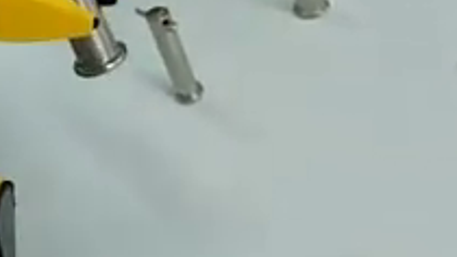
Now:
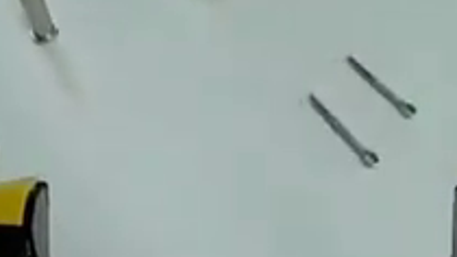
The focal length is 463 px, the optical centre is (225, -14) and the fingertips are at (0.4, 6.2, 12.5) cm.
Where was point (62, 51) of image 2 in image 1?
[212, 104]
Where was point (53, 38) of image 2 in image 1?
[199, 96]
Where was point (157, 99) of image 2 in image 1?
[328, 110]
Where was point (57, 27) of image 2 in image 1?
[201, 85]
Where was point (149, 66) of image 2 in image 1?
[307, 88]
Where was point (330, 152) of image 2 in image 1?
out of view
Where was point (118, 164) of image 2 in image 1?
[316, 175]
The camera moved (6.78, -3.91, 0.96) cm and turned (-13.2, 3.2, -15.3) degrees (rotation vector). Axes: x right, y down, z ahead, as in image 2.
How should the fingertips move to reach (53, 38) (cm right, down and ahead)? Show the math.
Match in image 1: (199, 96)
Lens distortion: too large to triangulate
Depth by eye: about 27.4 cm
Right of the camera: about -10.8 cm
Down from the camera: about 3.2 cm
From the fingertips = (right, down, depth) - fingertips = (-10.8, 3.2, 27.4) - (0.4, 6.2, 12.5) = (-11.2, -3.0, 14.9) cm
Would the fingertips close on that exact spot? no
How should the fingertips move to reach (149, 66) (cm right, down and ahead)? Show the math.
Match in image 1: (307, 88)
Lens distortion: small
Corrected for the turn = (307, 88) rotated by (13.2, -3.2, 15.3) degrees = (264, -5)
Disparity in x = 264 - 149 = 115 px
Pixels from centre = 264 - 225 = 39 px
Depth = (focal length * move right - pixels from centre * move ahead) / disparity = (463 * 6.78 - 39 * 0.96) / 115 = (3139.14 - 37.44) / 115 = 3101.7 / 115 = 27.0 cm
Right of the camera: about -4.6 cm
Down from the camera: about 4.8 cm
From the fingertips = (right, down, depth) - fingertips = (-4.6, 4.8, 27.0) - (0.4, 6.2, 12.5) = (-5.0, -1.4, 14.5) cm
Would the fingertips close on that exact spot? no
